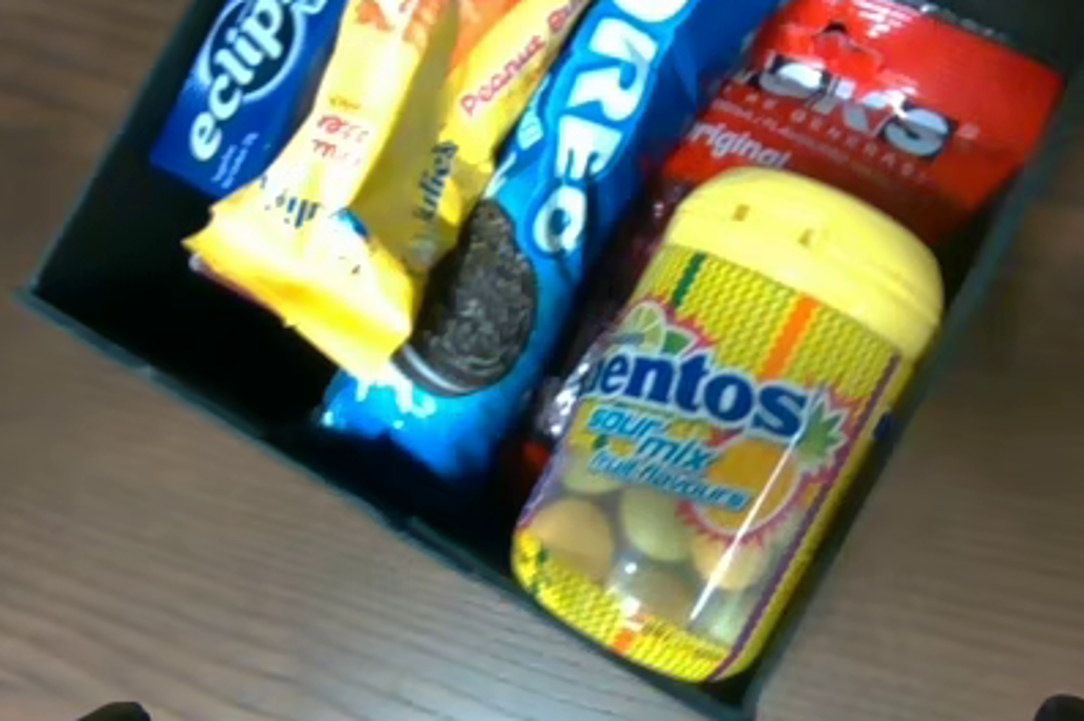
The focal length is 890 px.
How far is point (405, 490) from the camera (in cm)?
20.2
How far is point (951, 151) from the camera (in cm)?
20.9
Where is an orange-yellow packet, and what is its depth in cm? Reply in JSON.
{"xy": [323, 241], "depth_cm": 18.7}
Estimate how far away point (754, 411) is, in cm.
16.3
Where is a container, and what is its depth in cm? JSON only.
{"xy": [116, 288], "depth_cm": 22.9}
